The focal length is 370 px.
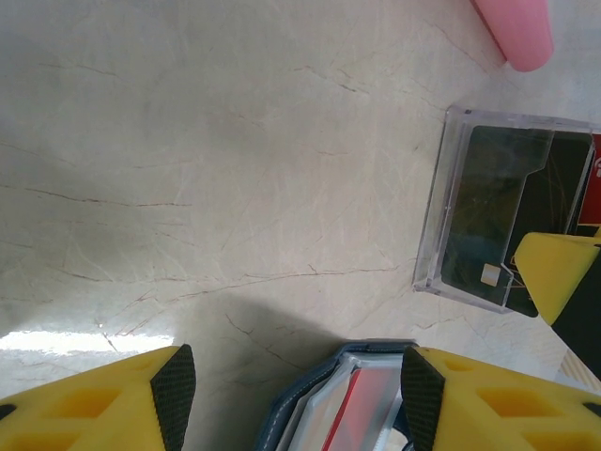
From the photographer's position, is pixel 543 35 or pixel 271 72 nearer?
pixel 271 72

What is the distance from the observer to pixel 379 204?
181mm

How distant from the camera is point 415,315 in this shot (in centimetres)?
23.4

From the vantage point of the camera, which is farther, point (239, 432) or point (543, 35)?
point (543, 35)

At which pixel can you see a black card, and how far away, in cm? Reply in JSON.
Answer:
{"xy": [488, 207], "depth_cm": 19.8}

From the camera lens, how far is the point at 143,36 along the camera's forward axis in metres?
0.10

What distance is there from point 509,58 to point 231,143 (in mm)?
173

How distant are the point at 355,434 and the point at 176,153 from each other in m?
0.19

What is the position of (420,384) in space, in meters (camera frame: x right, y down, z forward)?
(0.027, 0.034, 0.080)

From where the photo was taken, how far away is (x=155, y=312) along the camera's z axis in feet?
0.41

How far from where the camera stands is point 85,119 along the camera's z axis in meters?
0.10

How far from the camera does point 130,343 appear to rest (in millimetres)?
122

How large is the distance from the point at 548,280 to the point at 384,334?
98 millimetres

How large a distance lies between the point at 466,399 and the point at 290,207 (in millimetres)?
97

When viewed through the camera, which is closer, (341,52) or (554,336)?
(341,52)

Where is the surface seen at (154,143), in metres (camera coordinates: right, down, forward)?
(-0.042, -0.025, 0.109)

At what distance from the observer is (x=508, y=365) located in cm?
38.7

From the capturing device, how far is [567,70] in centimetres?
27.1
